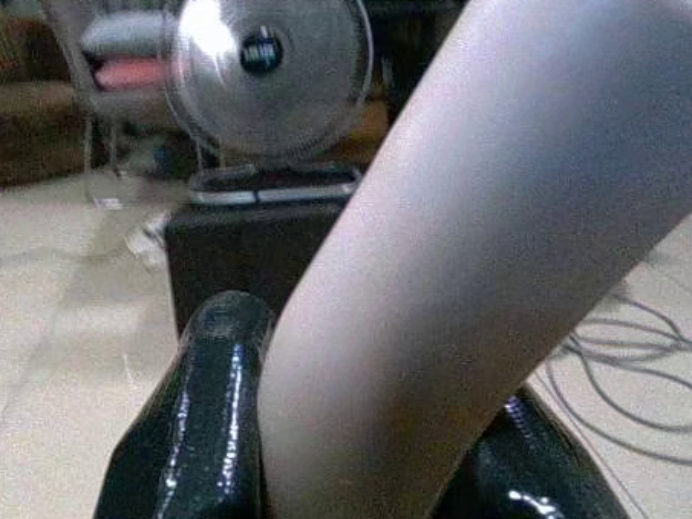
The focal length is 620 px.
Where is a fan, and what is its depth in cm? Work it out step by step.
Location: (267, 34)
Opposite edges: (168, 76), (370, 63)
Size in pixels = √((370 − 168)² + (76 − 63)²) = 202 px
Actual size ≈ 38.9 cm
Depth = focal length × actual size ÷ size in pixels = 620 × 38.9 ÷ 202 = 119.4 cm
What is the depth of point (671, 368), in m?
1.126
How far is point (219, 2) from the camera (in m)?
1.158
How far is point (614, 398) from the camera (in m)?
1.062
